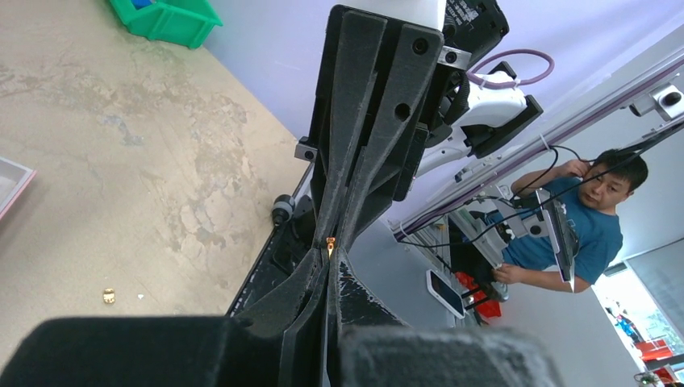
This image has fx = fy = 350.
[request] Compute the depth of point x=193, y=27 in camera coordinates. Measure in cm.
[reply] 66.1 centimeters
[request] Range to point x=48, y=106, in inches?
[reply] 16.7 inches
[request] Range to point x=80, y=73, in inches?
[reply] 19.0 inches
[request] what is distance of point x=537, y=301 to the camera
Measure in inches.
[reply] 104.8 inches
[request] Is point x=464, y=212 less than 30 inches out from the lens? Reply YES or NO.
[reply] NO
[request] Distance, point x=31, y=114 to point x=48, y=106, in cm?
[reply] 2.5 centimeters
